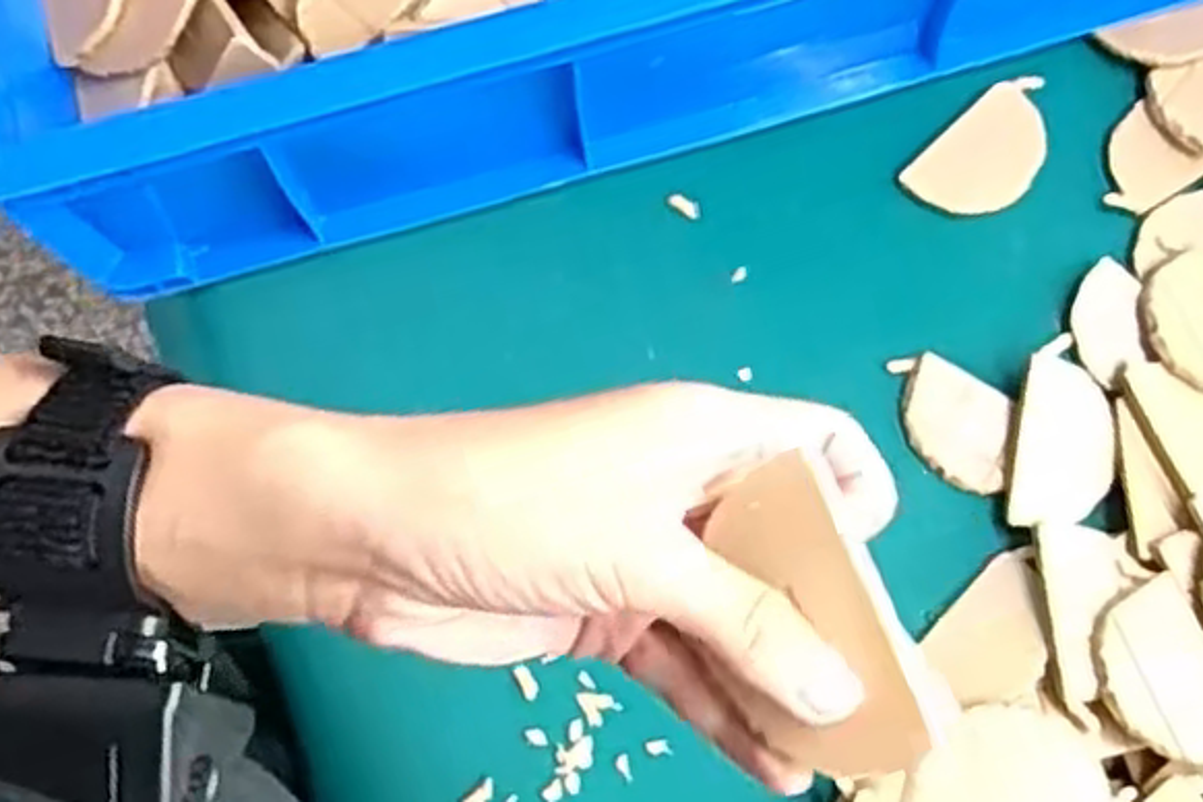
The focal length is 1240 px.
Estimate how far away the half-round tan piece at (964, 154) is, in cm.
55.0
